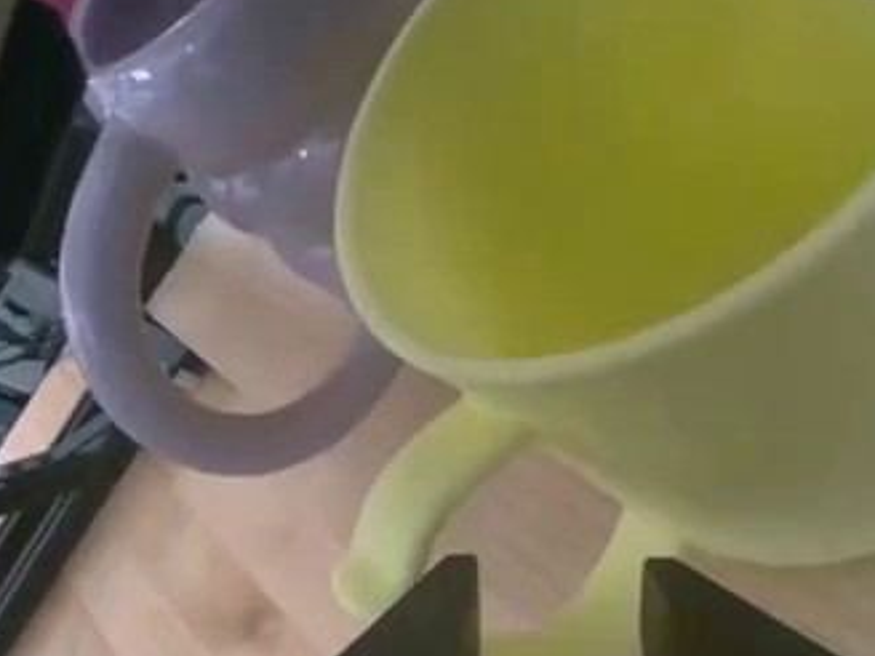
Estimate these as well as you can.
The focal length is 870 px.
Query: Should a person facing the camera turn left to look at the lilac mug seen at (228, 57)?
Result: No
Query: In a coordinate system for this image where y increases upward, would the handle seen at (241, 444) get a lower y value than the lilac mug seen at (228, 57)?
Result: Yes
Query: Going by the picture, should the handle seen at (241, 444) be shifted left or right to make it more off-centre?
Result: Left
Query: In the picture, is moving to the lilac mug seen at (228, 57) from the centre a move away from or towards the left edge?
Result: Towards
